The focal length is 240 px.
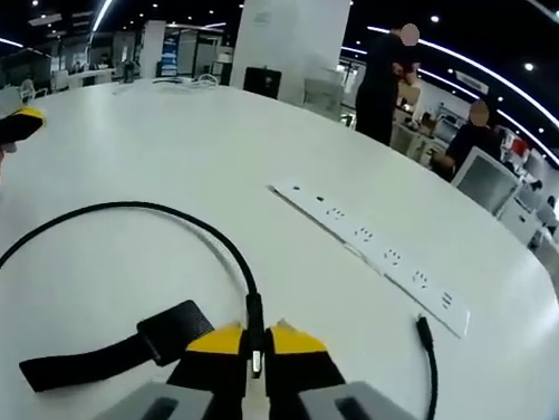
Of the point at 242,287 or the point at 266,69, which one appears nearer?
the point at 242,287

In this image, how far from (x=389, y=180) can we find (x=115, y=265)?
1.547 feet

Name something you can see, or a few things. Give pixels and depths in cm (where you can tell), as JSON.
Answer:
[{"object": "white desk", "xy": [229, 163], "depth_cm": 33.3}, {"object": "power strip", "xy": [373, 255], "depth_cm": 23.3}, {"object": "charging cable", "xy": [254, 312]}]

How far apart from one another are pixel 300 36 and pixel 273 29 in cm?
34.2

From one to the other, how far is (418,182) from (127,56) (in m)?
6.863

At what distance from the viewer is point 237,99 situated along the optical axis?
817 millimetres

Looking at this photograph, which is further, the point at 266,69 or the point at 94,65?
the point at 94,65

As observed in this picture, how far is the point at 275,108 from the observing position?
0.791 metres

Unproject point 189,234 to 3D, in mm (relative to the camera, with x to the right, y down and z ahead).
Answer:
(-80, 22, 199)

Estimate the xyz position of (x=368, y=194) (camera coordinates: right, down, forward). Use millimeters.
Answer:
(142, -24, 355)

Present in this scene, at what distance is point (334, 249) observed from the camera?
0.228 m

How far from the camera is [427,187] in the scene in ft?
1.610

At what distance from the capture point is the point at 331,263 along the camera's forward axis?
0.695 feet

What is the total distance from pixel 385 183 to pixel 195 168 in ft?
1.108

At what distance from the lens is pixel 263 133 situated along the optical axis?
1.614ft

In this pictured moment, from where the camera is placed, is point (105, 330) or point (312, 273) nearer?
point (105, 330)

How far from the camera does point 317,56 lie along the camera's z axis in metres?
2.385

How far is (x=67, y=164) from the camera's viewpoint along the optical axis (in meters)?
0.240
